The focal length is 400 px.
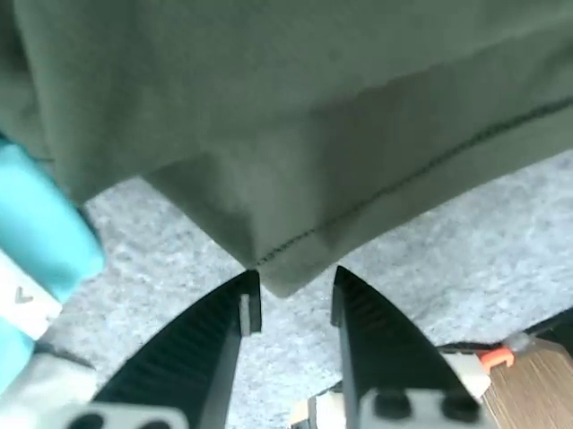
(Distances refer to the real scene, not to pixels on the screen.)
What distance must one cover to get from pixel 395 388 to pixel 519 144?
0.09m

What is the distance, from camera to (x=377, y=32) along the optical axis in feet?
0.30

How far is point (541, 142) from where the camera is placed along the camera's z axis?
12.7cm

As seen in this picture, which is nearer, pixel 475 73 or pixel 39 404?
pixel 475 73

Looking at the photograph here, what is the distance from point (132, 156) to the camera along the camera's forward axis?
9.3 cm

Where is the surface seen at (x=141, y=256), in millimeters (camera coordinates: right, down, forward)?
(-45, 13, 125)

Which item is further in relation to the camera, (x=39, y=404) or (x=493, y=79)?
(x=39, y=404)

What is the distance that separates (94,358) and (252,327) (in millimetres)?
79

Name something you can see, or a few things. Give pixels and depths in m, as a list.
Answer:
- olive shirt [286,269]: 0.139 m

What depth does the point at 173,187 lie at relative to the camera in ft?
0.36

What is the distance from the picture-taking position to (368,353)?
9.3 cm

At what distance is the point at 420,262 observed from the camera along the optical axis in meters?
0.16

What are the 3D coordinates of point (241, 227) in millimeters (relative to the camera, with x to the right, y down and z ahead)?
(-14, 4, 126)

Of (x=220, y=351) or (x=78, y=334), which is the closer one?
(x=220, y=351)

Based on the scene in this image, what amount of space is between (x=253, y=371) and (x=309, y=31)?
6.20 inches

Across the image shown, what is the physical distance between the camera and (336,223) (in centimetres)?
13.4

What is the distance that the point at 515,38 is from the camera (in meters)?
0.10

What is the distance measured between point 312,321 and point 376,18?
0.12 metres
